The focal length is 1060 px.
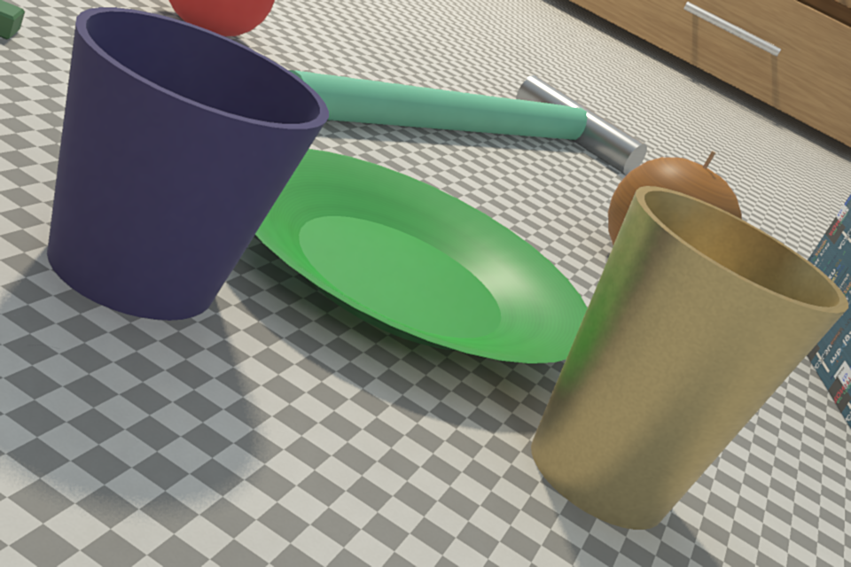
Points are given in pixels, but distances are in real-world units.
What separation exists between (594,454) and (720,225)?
0.305 feet

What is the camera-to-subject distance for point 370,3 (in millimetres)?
949

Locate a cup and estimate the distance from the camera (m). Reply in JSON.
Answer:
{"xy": [675, 355], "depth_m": 0.315}

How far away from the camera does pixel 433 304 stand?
1.404ft

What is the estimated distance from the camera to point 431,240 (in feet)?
1.592

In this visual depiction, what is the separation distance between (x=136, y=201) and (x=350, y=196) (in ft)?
0.583

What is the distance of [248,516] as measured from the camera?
0.895 feet

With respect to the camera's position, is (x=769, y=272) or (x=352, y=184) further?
(x=352, y=184)

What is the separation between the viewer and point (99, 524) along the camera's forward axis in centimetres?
24.8

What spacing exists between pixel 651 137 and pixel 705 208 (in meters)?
0.619

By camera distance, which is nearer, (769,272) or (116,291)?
(116,291)

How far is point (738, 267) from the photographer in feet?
1.202

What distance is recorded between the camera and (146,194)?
0.307 metres

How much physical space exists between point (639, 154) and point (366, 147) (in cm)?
28.2

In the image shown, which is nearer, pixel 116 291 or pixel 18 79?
pixel 116 291

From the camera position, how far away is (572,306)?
1.491 ft

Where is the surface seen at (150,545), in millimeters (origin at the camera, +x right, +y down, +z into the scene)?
(-65, 62, 249)

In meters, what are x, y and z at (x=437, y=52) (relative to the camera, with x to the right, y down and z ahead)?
(0.010, -0.194, 0.886)
